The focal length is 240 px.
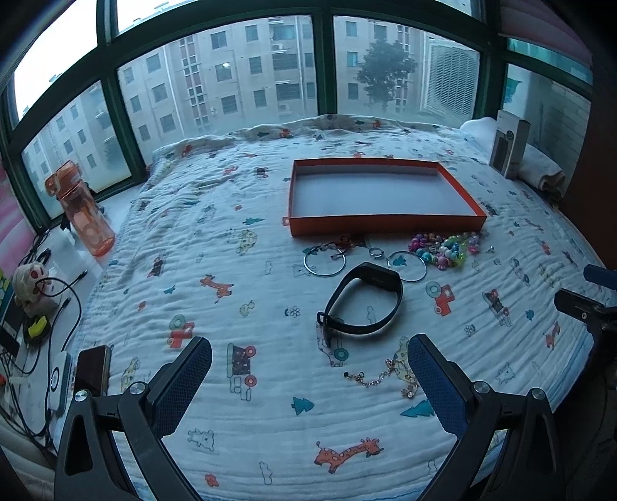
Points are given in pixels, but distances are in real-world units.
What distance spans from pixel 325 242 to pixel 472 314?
20.2cm

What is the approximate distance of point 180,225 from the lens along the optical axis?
358 mm

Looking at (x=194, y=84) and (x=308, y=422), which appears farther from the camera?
(x=194, y=84)

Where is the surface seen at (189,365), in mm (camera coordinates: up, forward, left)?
(-40, 82, 49)

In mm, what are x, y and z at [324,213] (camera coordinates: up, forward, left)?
(81, 345, -22)

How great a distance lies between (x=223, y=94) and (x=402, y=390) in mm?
742

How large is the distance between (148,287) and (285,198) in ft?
0.840

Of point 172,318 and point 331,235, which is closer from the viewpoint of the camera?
point 172,318

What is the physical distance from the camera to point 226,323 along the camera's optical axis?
233mm

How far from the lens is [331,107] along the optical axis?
1.817 feet

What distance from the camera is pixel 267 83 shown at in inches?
19.70

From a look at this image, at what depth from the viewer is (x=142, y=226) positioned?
1.216ft

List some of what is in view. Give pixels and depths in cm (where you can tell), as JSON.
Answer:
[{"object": "white box", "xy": [508, 148]}, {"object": "orange water bottle", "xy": [83, 212]}, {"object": "gold chain bracelet", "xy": [380, 376]}, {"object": "phone", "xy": [92, 370]}, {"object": "black wristband", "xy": [360, 304], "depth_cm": 23.9}, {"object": "toy", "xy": [30, 285]}]

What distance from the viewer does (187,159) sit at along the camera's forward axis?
20.99 inches

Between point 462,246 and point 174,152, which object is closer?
point 462,246

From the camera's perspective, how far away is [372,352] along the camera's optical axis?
20.2 centimetres

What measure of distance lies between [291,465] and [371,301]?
17.7 centimetres

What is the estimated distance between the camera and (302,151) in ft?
1.671
